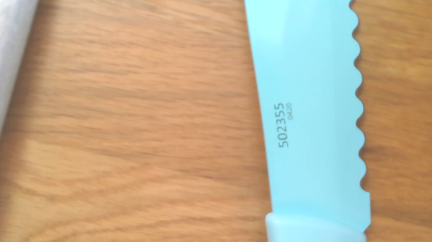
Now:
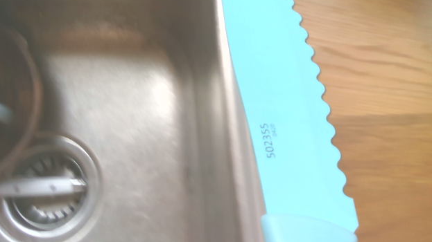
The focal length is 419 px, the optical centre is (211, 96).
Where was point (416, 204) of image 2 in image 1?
[218, 58]
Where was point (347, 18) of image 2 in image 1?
out of view
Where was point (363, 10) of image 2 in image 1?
out of view
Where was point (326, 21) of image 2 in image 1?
out of view
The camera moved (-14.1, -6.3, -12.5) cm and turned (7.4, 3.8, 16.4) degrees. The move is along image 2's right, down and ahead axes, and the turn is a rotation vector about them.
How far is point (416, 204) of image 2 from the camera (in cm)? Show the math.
In image 1: (218, 58)
Lens distortion: small
With the camera's turn undone = (218, 58) rotated by (-7.4, -3.8, -16.4) degrees = (187, 115)
Disparity in x = 187 - 416 = -229 px
Pixels from centre = 187 - 211 = -24 px
Depth = (focal length * move right - pixels from centre * move ahead) / disparity = (419 * (-14.1) - (-24) * (-12.5)) / (-229) = (-5907.9 - 300) / (-229) = -6207.9 / (-229) = 27.1 cm
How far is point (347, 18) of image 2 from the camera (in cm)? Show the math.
In image 1: out of view, so can't triangulate
Depth ≈ 29.3 cm
